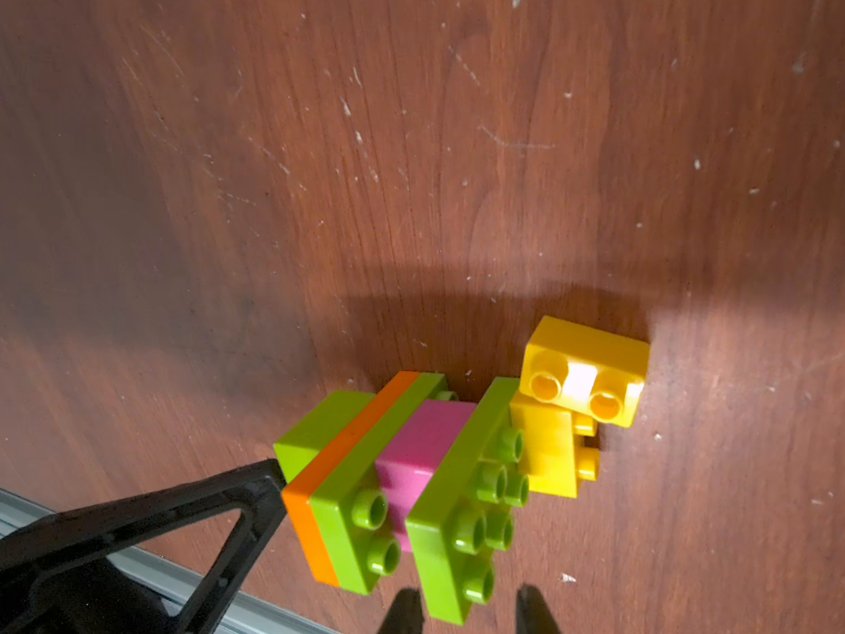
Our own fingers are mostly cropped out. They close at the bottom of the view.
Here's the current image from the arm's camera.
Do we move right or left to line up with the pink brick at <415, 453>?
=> Left.
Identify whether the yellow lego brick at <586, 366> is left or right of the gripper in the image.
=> Right.
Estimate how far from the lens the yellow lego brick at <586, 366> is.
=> Approx. 0.118 m.
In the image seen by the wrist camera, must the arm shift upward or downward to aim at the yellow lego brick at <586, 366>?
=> Up.
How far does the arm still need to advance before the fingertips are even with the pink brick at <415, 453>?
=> Approx. 0.039 m.
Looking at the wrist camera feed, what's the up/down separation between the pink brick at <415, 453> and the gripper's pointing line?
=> 0.009 m up.
